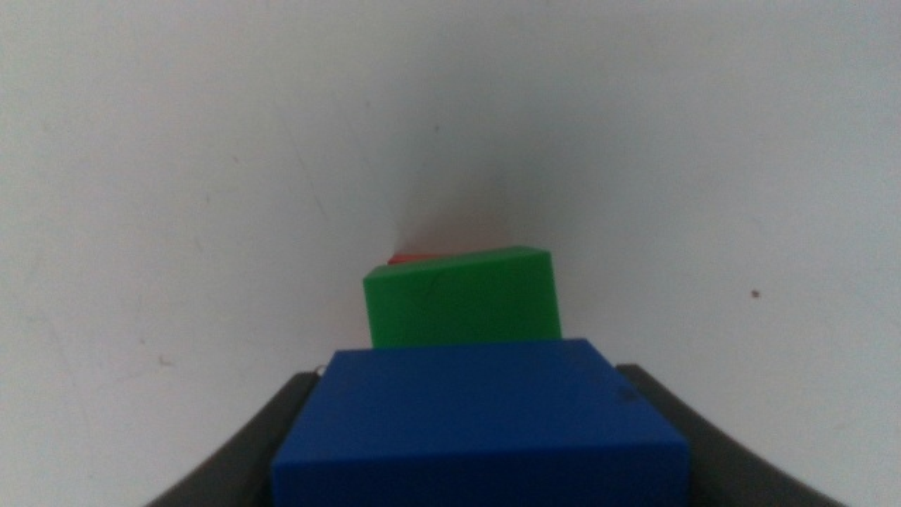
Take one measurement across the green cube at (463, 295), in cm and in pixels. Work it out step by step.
Real size ~ 5.1 cm
Opposite edges: (366, 301), (555, 291)
Size in the image = sqrt((555 - 366)**2 + (301 - 291)**2) = 189 px
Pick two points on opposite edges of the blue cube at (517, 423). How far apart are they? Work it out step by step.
Real size ~ 5.6 cm
Opposite edges: (294, 423), (668, 423)
Size in the image = 668 - 294 = 374 px
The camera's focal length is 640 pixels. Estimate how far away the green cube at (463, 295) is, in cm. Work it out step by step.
Depth = focal length * real size / size in the image = 640 * 5.1 / 189 = 17.3 cm
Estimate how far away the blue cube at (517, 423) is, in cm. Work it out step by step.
Depth = focal length * real size / size in the image = 640 * 5.6 / 374 = 9.6 cm
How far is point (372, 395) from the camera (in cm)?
11.5
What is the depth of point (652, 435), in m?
0.093
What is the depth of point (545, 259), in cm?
16.9
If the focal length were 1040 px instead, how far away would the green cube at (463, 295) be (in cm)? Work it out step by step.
Depth = focal length * real size / size in the image = 1040 * 5.1 / 189 = 28.1 cm
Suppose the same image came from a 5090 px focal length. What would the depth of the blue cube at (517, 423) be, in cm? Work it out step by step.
Depth = focal length * real size / size in the image = 5090 * 5.6 / 374 = 76.2 cm
